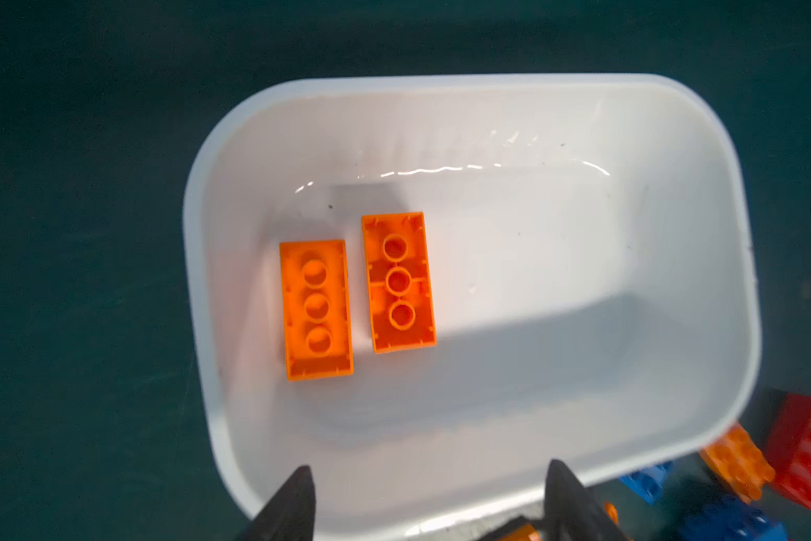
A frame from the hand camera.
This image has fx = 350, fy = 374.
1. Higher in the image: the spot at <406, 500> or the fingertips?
the fingertips
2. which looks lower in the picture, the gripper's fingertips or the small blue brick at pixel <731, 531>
the small blue brick at pixel <731, 531>
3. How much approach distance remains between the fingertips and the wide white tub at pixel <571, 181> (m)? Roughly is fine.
0.15 metres
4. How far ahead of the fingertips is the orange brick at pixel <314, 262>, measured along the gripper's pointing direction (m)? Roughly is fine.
0.09 metres
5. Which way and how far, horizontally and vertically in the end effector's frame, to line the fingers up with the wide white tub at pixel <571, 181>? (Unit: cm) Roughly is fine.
right by 9 centimetres and up by 4 centimetres
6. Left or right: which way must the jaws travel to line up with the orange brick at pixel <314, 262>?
left
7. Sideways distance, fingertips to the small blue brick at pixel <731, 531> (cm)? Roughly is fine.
right by 19 centimetres
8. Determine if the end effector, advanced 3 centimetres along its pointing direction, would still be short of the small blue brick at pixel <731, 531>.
yes
